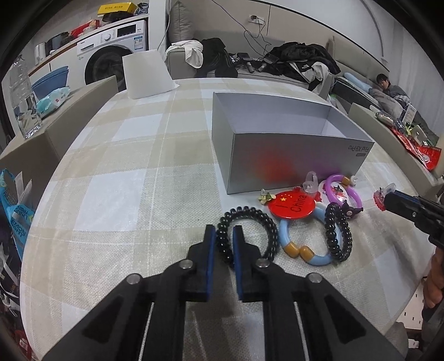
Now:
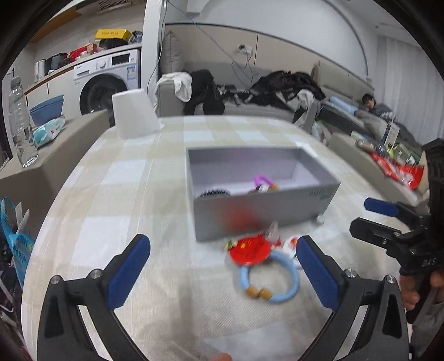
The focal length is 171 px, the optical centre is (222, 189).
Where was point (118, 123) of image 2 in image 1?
[129, 85]
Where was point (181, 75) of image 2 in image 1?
[191, 42]
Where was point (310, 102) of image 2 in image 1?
[325, 74]
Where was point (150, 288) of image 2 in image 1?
[173, 251]
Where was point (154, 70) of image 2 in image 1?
[162, 39]
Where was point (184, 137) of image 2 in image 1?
[202, 94]
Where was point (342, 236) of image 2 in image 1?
[375, 201]
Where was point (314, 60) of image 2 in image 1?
[329, 35]
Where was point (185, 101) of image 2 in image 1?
[197, 67]
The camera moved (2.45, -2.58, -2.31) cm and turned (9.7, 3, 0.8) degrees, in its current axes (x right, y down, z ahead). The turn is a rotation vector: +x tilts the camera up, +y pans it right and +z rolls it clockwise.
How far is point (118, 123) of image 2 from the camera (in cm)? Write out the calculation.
Same point in image 1: (129, 85)
Lens distortion: too large to triangulate
Depth by eye ~ 35.6 cm
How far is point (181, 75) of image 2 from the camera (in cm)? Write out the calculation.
Same point in image 1: (191, 42)
Lens distortion: too large to triangulate
Depth by eye ~ 97.7 cm
